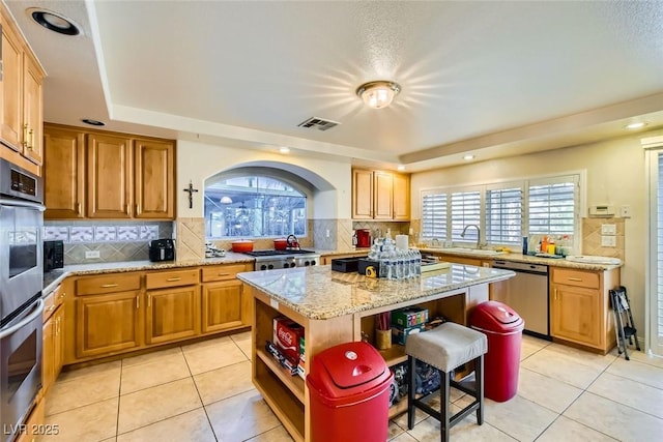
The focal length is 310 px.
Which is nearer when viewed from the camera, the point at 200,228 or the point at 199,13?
the point at 199,13

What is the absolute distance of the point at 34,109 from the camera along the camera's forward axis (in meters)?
1.91

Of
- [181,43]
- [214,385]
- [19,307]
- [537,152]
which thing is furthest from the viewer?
[537,152]

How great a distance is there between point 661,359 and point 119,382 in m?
5.05

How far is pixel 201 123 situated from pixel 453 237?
4.04 meters

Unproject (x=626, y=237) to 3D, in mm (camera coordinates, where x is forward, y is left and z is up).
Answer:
(3363, -3191, -179)

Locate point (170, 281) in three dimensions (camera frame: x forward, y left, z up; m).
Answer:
(3.29, 1.71, -0.64)

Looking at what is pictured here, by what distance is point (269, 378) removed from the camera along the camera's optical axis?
96.2 inches

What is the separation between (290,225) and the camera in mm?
5125

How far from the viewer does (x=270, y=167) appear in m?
4.78

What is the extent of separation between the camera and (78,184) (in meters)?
3.06

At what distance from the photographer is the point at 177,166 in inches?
139

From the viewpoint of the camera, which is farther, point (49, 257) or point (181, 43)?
point (49, 257)

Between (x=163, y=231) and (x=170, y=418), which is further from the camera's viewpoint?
(x=163, y=231)

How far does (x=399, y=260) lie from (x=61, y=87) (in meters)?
2.72

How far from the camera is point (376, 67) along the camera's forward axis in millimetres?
2176

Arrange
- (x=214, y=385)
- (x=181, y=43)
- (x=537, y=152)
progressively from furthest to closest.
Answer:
(x=537, y=152), (x=214, y=385), (x=181, y=43)

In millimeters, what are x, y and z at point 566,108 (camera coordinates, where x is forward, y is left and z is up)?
(2916, -2203, 1060)

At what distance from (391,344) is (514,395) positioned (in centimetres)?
110

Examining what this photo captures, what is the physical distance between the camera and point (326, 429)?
4.93 ft

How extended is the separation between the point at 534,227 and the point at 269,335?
3.64 m

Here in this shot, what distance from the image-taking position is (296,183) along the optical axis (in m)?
5.11

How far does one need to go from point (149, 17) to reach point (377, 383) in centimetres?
226
